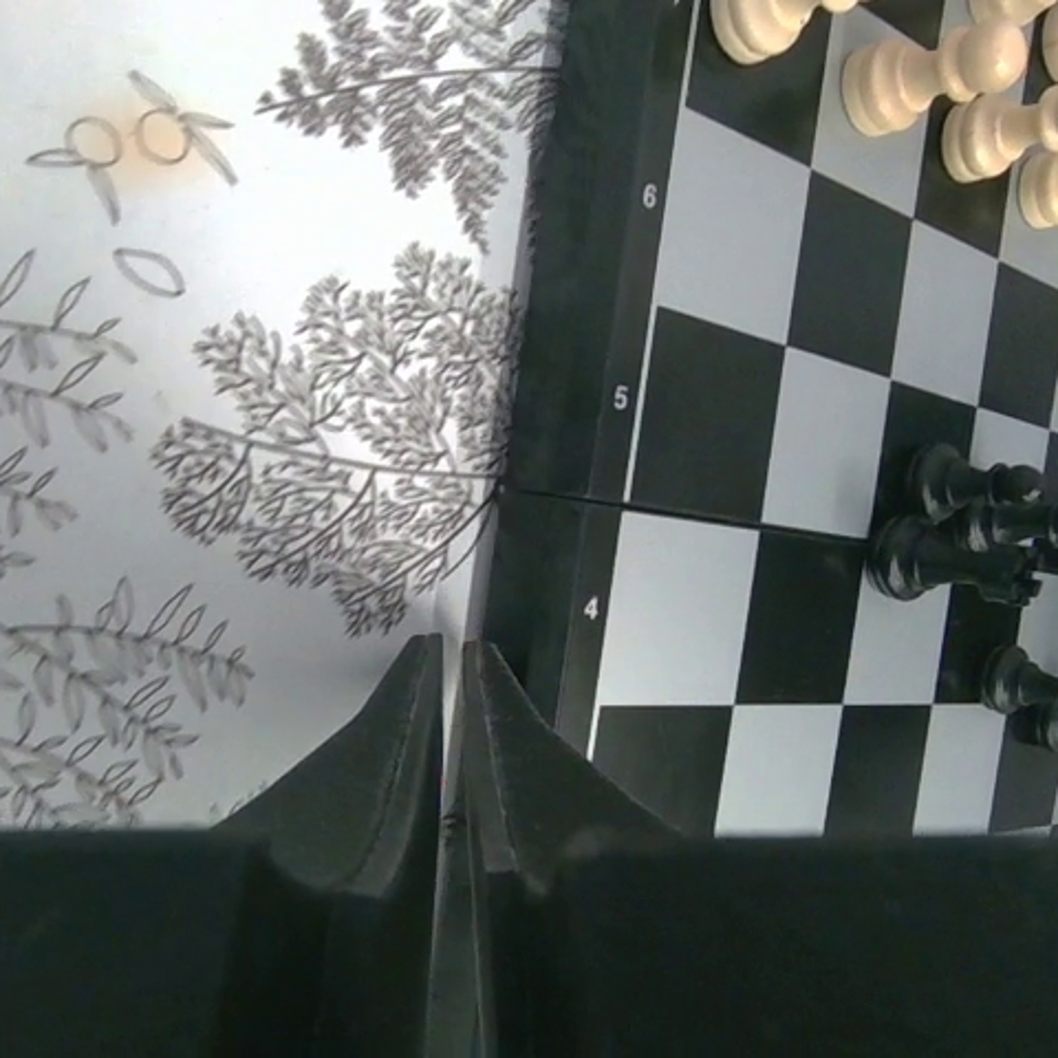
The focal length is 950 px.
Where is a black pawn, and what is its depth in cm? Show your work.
Position in the image: (948, 483)
Edge pixels: (907, 481), (1041, 481)
Apparent size = 1041 - 907 = 134 px
Actual size ≈ 2.9 cm
Distance = focal length · actual size / apparent size = 950 · 2.9 / 134 = 20.6 cm
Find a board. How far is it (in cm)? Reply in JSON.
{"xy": [812, 309], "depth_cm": 18.3}
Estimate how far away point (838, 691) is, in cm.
19.7
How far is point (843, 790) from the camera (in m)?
0.198
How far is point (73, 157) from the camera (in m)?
0.118
